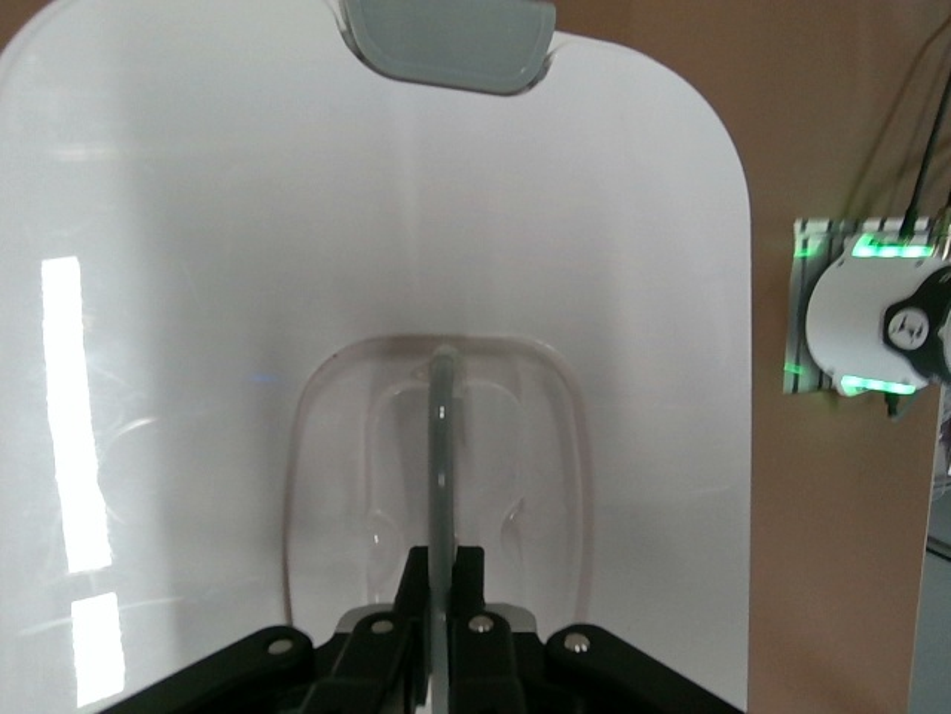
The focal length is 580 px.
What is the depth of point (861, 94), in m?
0.609
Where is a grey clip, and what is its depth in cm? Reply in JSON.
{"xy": [448, 36], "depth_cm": 18.1}
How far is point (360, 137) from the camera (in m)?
0.178
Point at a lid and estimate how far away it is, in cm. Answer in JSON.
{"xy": [225, 298], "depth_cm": 17.6}
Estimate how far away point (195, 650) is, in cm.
16.6
